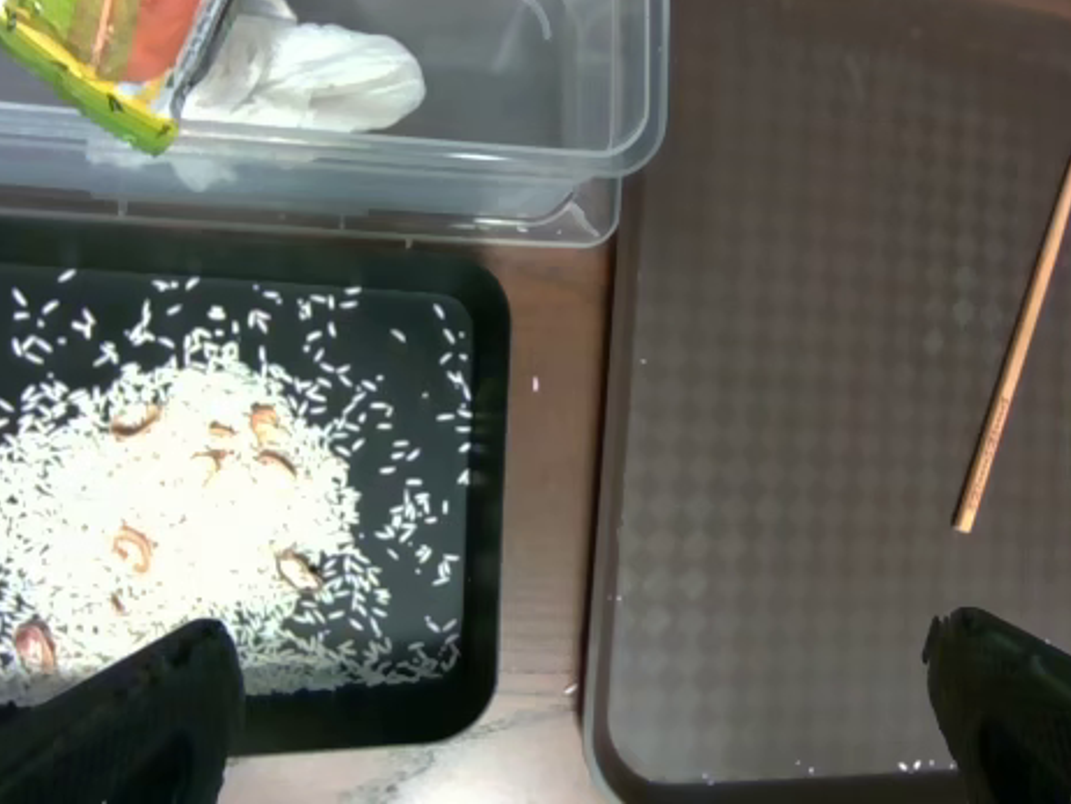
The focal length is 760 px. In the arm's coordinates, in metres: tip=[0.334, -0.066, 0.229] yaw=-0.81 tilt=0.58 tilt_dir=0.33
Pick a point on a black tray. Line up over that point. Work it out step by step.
Black tray: pixel (838, 202)
Spot straight below the gripper: (430, 498)
Offset right in the picture: about 0.198 m
Offset up in the picture: about 0.147 m
Picture right, in the arm's axes = (cos(yaw), sin(yaw)) = (cos(-0.81), sin(-0.81)) = (0.689, -0.724)
Picture up, in the arm's axes = (-sin(yaw), cos(yaw)) = (0.724, 0.689)
Move = offset right * picture right + offset up * picture up = 0.198 * (0.689, -0.724) + 0.147 * (0.724, 0.689) = (0.243, -0.042) m
Target = tip + move = (0.334, -0.066) + (0.243, -0.042) = (0.577, -0.108) m
Length of the move = sqrt(0.243^2 + (-0.042)^2) = 0.247 m
Lined up before the move (within 0.02 m)? 0.247 >= 0.02, so no
